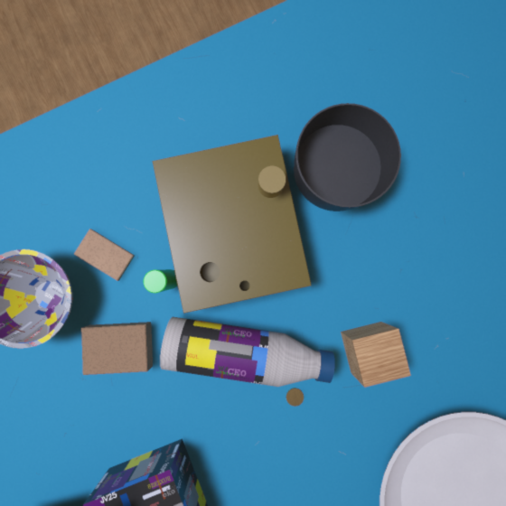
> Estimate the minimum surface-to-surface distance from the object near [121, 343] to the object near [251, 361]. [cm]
1.8
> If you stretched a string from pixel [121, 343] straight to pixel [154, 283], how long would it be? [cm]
8.6
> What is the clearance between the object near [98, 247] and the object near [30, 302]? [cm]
2.3
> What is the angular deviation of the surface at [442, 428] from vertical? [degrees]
65
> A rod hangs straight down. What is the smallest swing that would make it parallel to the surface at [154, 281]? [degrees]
90
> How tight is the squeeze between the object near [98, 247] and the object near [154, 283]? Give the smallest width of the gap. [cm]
3.5
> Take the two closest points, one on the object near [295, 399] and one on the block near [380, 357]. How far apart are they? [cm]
5.5
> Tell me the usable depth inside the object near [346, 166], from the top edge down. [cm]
4.0
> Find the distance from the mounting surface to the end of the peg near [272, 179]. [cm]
2.3
